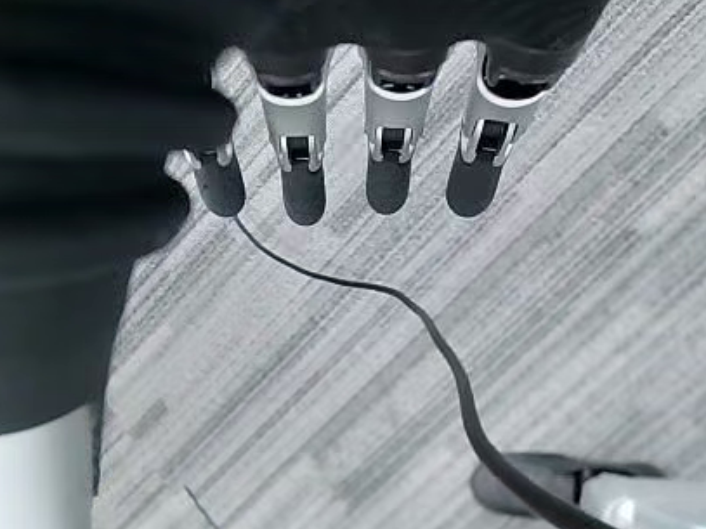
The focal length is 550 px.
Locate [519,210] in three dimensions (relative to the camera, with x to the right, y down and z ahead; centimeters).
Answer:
(17.3, -5.4, 62.5)

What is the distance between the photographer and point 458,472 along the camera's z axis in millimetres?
588

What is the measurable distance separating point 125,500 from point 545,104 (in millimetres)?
686

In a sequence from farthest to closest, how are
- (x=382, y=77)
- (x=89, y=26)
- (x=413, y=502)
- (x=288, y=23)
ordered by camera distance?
(x=413, y=502) → (x=382, y=77) → (x=288, y=23) → (x=89, y=26)

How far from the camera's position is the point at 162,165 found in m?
0.068

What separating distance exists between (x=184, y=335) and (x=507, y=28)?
0.656 metres

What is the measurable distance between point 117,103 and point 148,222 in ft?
0.051

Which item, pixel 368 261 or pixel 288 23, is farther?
pixel 368 261

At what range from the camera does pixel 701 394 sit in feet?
1.820

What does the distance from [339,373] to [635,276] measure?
12.44 inches

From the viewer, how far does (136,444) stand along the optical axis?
0.671m

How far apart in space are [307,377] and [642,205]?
15.26 inches

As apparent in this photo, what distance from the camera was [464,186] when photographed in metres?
0.177

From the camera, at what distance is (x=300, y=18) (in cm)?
8.0

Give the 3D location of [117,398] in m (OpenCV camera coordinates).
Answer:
(-0.318, 0.178, 0.691)

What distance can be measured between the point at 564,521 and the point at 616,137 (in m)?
0.573

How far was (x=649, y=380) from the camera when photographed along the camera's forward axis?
0.566m

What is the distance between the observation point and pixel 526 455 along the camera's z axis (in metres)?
0.571

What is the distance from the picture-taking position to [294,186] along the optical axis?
18.7 centimetres

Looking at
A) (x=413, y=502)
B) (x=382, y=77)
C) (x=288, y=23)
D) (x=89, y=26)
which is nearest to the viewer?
(x=89, y=26)

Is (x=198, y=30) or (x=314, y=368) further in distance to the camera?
(x=314, y=368)

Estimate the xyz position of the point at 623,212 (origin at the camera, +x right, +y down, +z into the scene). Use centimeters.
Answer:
(26.7, -4.8, 60.3)

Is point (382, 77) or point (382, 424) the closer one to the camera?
point (382, 77)
